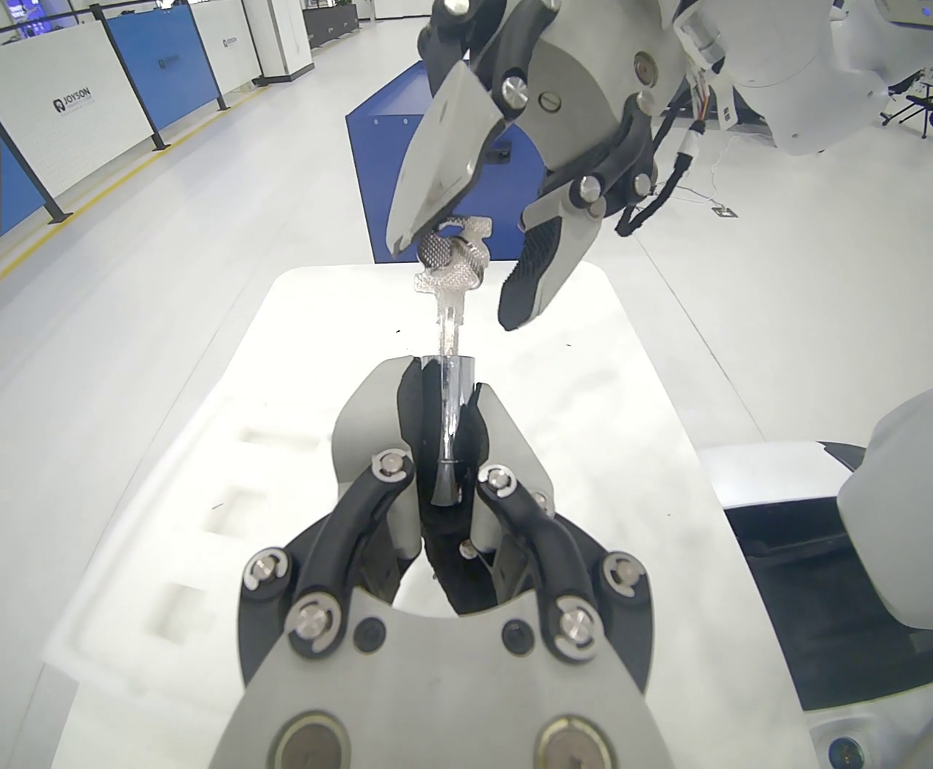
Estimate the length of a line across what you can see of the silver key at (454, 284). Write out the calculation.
Physical span ≈ 2.0 cm
Edge pixels: (415, 281), (476, 287)
Apparent span = √((476 − 415)² + (287 − 281)²) = 61 px
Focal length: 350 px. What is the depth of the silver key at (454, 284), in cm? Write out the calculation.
Distance = focal length × physical span ÷ apparent span = 350 × 2.0 ÷ 61 = 11.5 cm
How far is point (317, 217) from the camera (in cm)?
209.4
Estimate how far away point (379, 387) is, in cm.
10.7
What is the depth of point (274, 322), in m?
0.555
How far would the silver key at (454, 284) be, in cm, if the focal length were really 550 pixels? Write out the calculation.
Distance = focal length × physical span ÷ apparent span = 550 × 2.0 ÷ 61 = 18.0 cm
